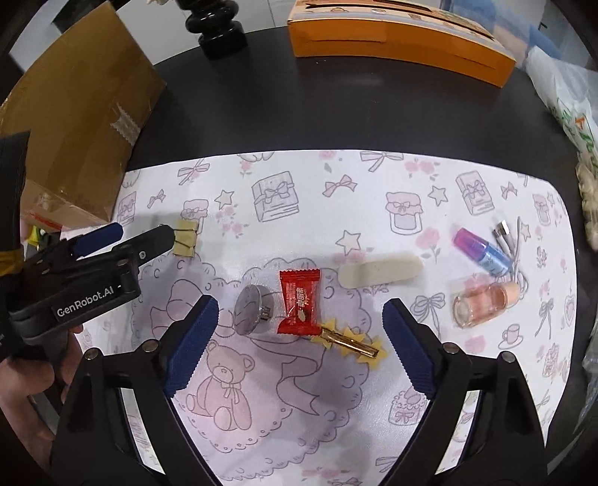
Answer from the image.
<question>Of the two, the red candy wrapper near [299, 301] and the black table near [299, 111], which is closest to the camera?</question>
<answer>the red candy wrapper</answer>
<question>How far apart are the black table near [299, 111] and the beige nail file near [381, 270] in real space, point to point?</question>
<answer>177 millimeters</answer>
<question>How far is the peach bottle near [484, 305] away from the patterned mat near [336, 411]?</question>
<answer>137 millimeters</answer>
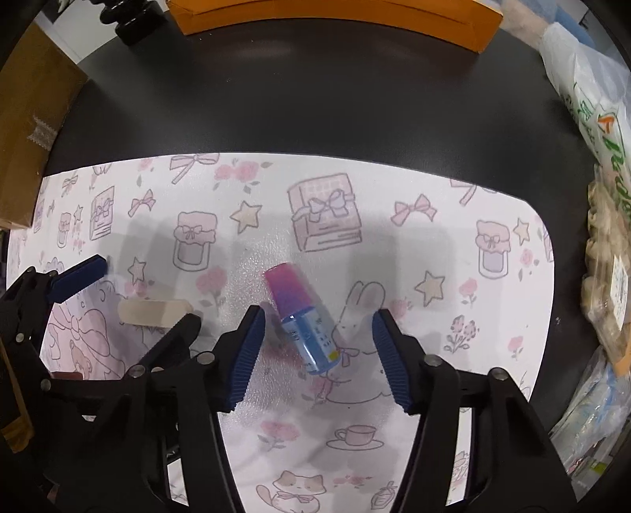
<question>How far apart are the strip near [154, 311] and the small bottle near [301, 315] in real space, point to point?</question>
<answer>93 millimeters</answer>
